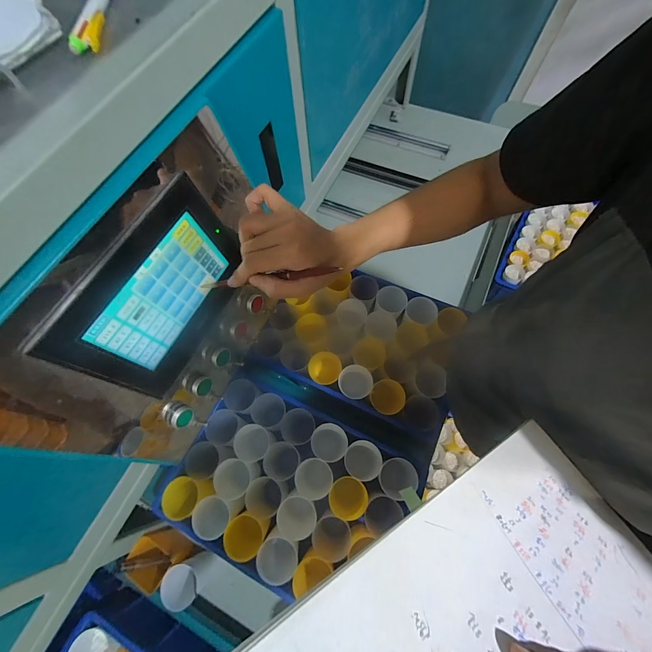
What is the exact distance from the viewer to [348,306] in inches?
24.35

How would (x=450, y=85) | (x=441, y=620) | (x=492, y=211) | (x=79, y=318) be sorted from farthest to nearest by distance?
1. (x=450, y=85)
2. (x=492, y=211)
3. (x=79, y=318)
4. (x=441, y=620)

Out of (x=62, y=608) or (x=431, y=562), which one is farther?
(x=62, y=608)

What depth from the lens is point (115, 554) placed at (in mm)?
486

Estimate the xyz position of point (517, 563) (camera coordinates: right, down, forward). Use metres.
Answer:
(0.122, 0.152, 0.193)

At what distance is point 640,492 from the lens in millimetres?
200

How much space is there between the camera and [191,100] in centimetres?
29.0

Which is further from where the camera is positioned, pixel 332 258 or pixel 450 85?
pixel 450 85

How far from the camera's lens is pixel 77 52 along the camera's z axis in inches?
10.15

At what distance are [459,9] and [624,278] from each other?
1330 millimetres

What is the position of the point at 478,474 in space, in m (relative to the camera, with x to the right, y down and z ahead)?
(0.113, 0.110, 0.223)

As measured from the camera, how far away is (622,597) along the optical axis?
19.7 cm

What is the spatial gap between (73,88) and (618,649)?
1.815 ft

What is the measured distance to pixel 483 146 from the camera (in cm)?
93.5

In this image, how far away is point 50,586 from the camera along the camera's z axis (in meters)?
0.390

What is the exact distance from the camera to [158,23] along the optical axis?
0.277 metres

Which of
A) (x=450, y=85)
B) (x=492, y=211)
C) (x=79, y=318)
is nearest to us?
(x=79, y=318)

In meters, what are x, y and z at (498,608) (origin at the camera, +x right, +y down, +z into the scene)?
(0.100, 0.164, 0.175)

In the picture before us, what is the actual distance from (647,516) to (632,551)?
3.7cm

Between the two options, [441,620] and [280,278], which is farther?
[280,278]

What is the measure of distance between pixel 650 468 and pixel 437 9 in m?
1.407

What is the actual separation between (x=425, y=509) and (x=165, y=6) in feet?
1.588

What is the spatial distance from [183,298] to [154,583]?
0.544 meters
